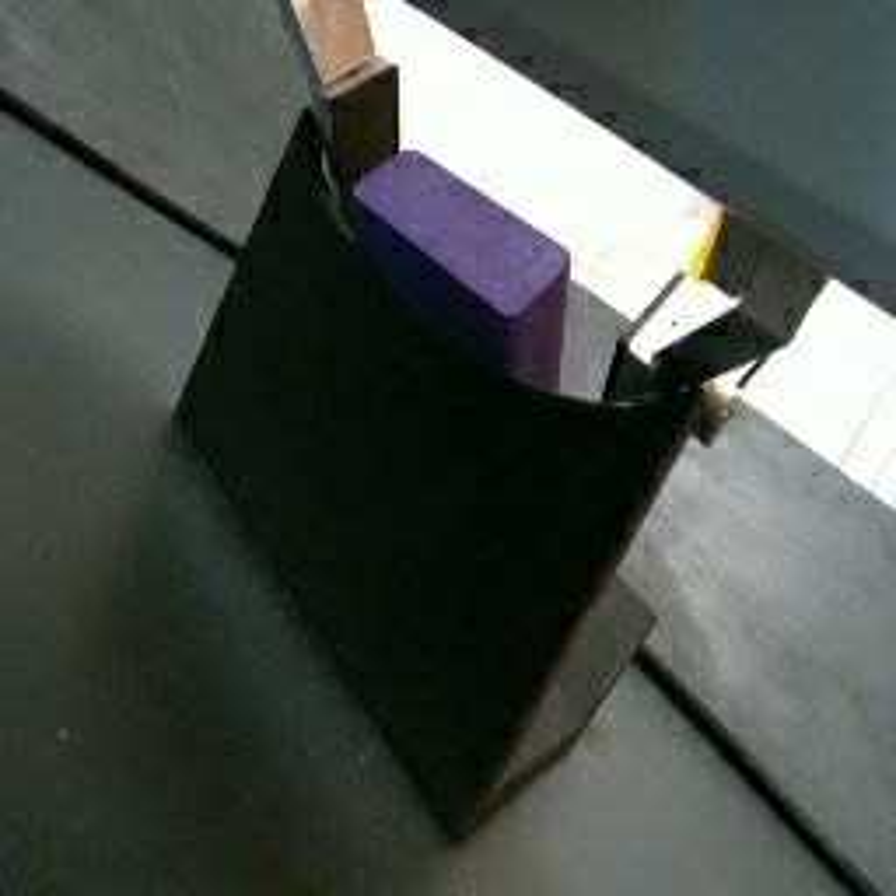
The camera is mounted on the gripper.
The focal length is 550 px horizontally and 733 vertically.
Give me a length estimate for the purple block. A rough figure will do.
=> roughly 0.06 m
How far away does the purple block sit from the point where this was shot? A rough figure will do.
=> roughly 0.11 m
